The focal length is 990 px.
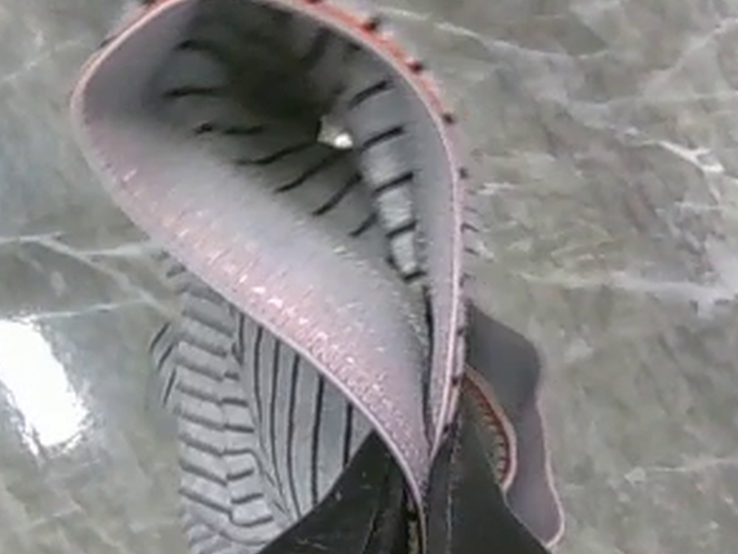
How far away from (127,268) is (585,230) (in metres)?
0.17

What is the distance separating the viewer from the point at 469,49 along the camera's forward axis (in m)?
0.39

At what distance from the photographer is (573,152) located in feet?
1.27

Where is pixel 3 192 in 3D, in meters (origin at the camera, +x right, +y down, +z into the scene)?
(-0.134, -0.031, 0.381)

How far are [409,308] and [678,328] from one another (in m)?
0.27

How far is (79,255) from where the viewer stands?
380 mm

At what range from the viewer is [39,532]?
0.37m

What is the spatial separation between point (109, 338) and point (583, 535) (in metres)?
0.19

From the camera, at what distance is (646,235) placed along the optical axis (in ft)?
1.26

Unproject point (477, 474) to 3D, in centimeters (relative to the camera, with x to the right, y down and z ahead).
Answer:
(1.3, 2.3, 11.6)

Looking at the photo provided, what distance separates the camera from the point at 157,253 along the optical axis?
38.0 centimetres

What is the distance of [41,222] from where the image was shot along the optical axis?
38.1cm

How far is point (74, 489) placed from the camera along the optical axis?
14.71 inches

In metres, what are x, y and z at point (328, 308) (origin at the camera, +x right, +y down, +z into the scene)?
(-0.005, 0.004, 0.137)

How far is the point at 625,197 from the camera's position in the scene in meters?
0.39

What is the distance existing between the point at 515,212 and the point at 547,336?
50 millimetres
